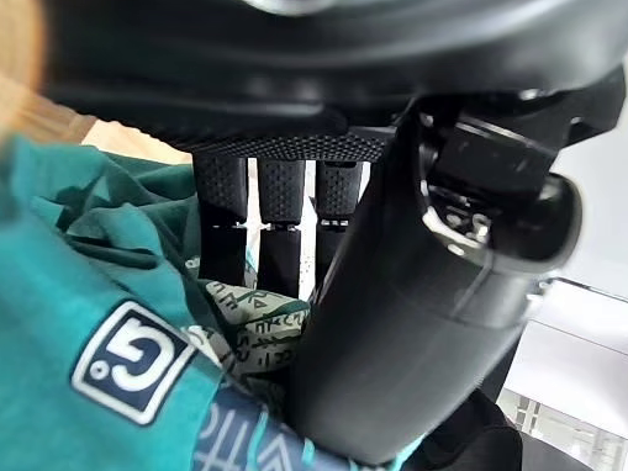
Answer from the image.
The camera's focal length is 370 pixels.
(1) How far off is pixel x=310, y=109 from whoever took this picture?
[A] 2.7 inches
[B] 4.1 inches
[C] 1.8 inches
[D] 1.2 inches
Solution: A
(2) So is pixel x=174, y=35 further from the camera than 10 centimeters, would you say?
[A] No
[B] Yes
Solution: A
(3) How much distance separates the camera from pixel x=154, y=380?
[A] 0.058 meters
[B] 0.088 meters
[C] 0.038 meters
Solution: B
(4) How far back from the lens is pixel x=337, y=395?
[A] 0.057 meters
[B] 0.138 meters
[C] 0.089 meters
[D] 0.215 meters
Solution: C
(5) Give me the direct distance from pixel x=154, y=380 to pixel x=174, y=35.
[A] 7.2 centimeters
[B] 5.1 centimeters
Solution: A
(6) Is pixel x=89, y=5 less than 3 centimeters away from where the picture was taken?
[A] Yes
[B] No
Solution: B
